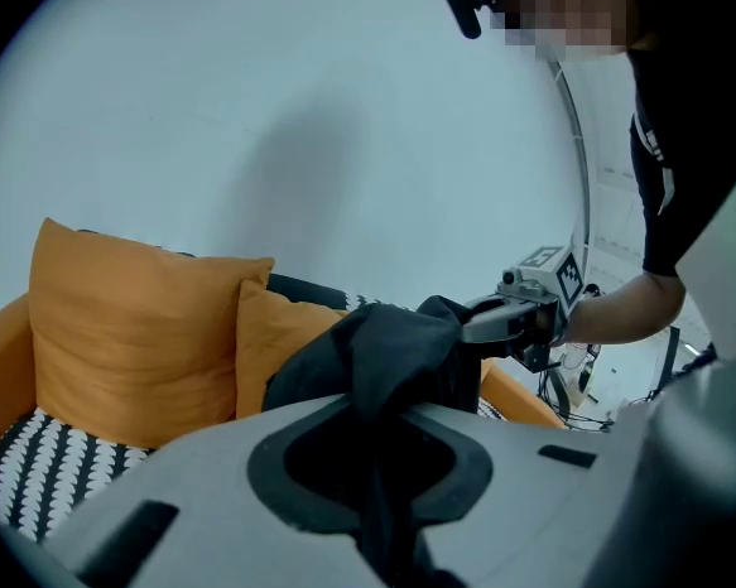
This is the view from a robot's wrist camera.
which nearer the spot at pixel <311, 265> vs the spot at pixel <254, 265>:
the spot at pixel <254, 265>
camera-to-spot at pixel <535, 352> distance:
207 mm
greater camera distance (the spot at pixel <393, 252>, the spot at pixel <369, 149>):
the spot at pixel <393, 252>
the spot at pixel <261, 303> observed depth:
249 mm
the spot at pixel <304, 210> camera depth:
412 mm
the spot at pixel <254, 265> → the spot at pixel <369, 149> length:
399 mm
